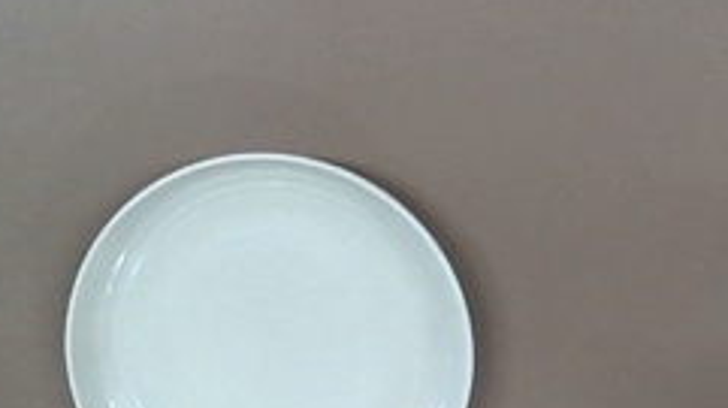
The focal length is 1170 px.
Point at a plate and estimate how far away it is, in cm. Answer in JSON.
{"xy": [267, 343], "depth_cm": 58.5}
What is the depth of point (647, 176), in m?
0.568
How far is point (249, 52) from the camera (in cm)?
56.6
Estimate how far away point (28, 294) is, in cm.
59.2
